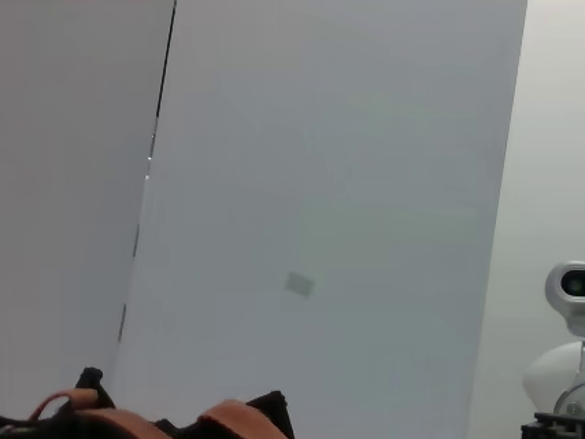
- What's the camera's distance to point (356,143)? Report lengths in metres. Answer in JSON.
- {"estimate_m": 0.955}
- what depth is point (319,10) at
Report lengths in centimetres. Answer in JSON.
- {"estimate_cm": 98.5}
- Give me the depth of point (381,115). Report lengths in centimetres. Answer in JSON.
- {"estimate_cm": 95.4}
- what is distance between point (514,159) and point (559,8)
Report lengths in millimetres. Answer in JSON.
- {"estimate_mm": 174}
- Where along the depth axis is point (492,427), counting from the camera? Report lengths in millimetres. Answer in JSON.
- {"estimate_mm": 887}
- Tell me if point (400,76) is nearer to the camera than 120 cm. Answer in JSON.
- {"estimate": true}
